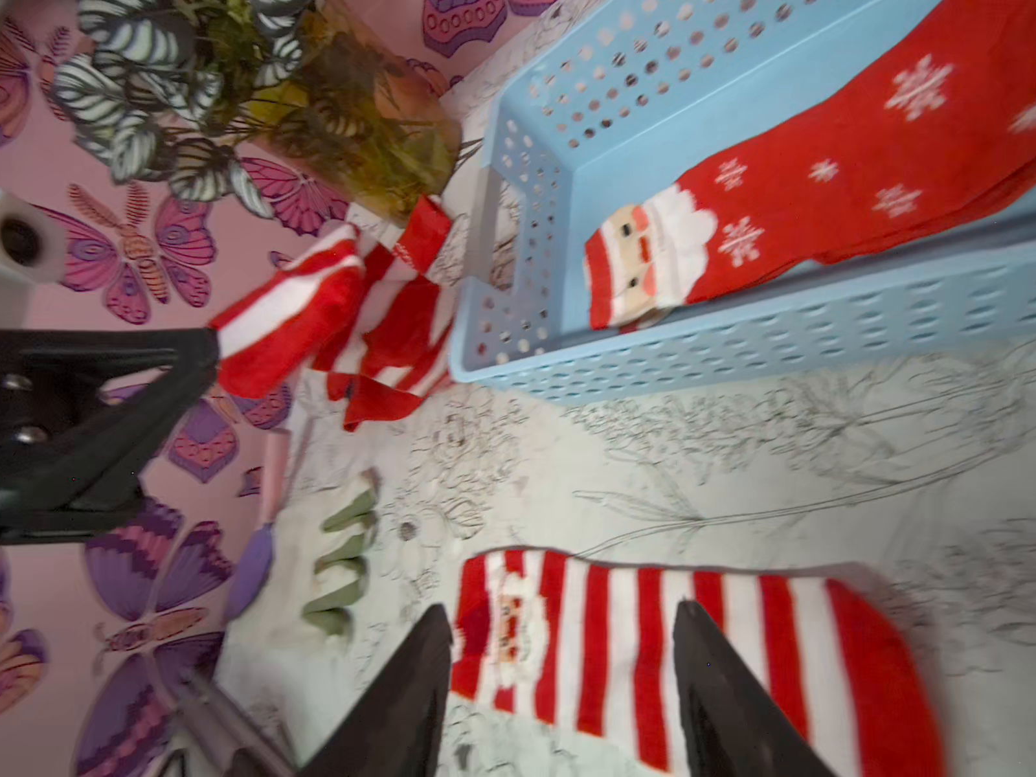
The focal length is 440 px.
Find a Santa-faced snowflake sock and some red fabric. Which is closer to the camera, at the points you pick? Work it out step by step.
Santa-faced snowflake sock: at (967, 111), depth ≈ 17.3 cm
Red fabric: at (897, 735), depth ≈ 15.0 cm
Depths: 15.0 < 17.3
Answer: red fabric
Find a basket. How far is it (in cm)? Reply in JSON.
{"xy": [638, 95], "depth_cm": 29.6}
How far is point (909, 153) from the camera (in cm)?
18.8
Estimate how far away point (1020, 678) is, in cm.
14.2
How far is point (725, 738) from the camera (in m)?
0.070
